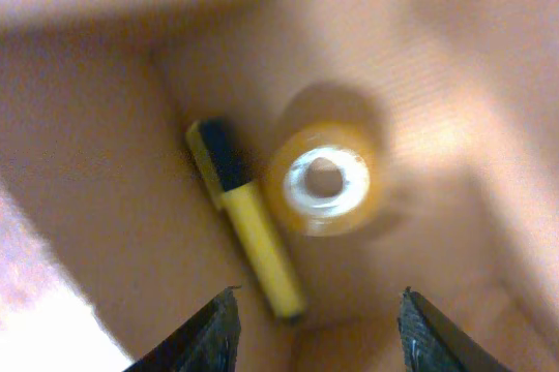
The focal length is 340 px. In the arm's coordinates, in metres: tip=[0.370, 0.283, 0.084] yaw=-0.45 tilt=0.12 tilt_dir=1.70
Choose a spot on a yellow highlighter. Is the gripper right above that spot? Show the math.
Yellow highlighter: at (233, 189)
Spot straight below the gripper: (331, 204)
Gap right in the picture ≈ -0.049 m
Gap up in the picture ≈ 0.007 m
Picture right, in the arm's axes = (cos(yaw), sin(yaw)) = (cos(-0.45), sin(-0.45)) = (0.900, -0.435)
Picture up, in the arm's axes = (-sin(yaw), cos(yaw)) = (0.435, 0.900)
Move = gap right × picture right + gap up × picture up = -0.049 × (0.900, -0.435) + 0.007 × (0.435, 0.900) = (-0.041, 0.028) m
Goal = tip + move = (0.370, 0.283) + (-0.041, 0.028) = (0.329, 0.311) m
Distance to move = √((-0.041)² + 0.028²) = 0.050 m
Lined up (within 0.02 m)? 0.050 ≥ 0.02, so no
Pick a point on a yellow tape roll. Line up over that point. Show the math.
Yellow tape roll: at (320, 216)
Spot straight below the gripper: (331, 204)
Gap right in the picture ≈ -0.006 m
Gap up in the picture ≈ -0.006 m
Picture right, in the arm's axes = (cos(yaw), sin(yaw)) = (cos(-0.45), sin(-0.45)) = (0.900, -0.435)
Picture up, in the arm's axes = (-sin(yaw), cos(yaw)) = (0.435, 0.900)
Move = gap right × picture right + gap up × picture up = -0.006 × (0.900, -0.435) + (-0.006) × (0.435, 0.900) = (-0.008, -0.003) m
Goal = tip + move = (0.370, 0.283) + (-0.008, -0.003) = (0.362, 0.280) m
Distance to move = √((-0.008)² + (-0.003)²) = 0.009 m
Lined up before moving (within 0.02 m)? 0.009 < 0.02, so yes
